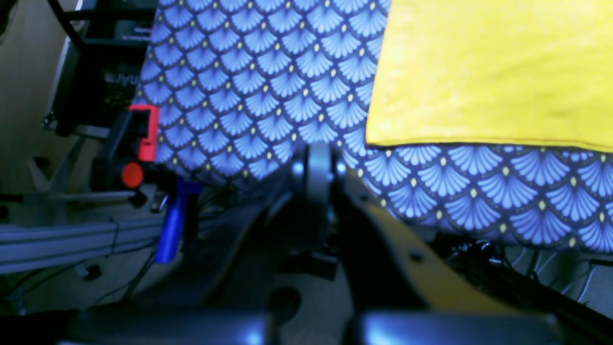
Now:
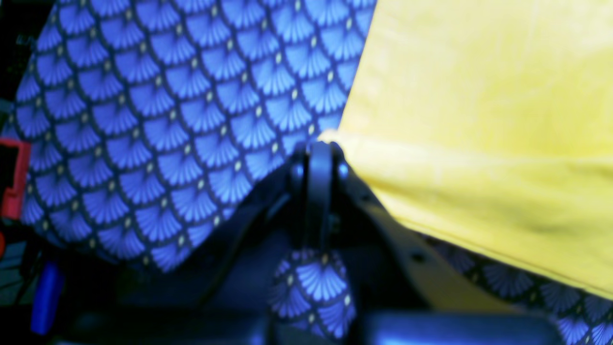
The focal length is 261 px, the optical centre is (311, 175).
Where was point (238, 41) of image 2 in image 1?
[295, 2]
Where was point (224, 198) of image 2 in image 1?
[299, 120]
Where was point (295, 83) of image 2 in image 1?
[344, 21]
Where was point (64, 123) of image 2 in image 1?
[181, 89]
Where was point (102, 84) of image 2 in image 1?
[203, 57]
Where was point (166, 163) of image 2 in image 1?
[253, 102]
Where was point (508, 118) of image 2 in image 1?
[546, 5]
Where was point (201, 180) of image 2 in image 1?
[280, 109]
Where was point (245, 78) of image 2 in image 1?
[304, 27]
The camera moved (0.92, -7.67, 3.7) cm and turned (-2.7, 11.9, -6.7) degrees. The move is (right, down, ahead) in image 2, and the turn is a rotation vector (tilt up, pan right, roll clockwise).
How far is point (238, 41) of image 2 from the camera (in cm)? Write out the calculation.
Match in image 1: (295, 2)
Lens distortion: small
With the camera's turn undone = (295, 2) rotated by (2.7, -11.9, 6.7) degrees = (260, -25)
Parallax in y = -25 - 41 = -66 px
Pixels from centre = -25 - 175 = -200 px
Depth = (focal length * move down - pixels from centre * move ahead) / parallax = (261 * (-7.67) - (-200) * 3.7) / (-66) = (-2001.87 - (-740)) / (-66) = -1261.87 / (-66) = 19.1 cm
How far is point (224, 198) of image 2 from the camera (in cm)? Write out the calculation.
Match in image 1: (299, 120)
Lens distortion: small
With the camera's turn undone = (299, 120) rotated by (2.7, -11.9, 6.7) degrees = (251, 101)
Parallax in y = 101 - 198 = -97 px
Pixels from centre = 101 - 175 = -74 px
Depth = (focal length * move down - pixels from centre * move ahead) / parallax = (261 * (-7.67) - (-74) * 3.7) / (-97) = (-2001.87 - (-273.8)) / (-97) = -1728.07 / (-97) = 17.8 cm
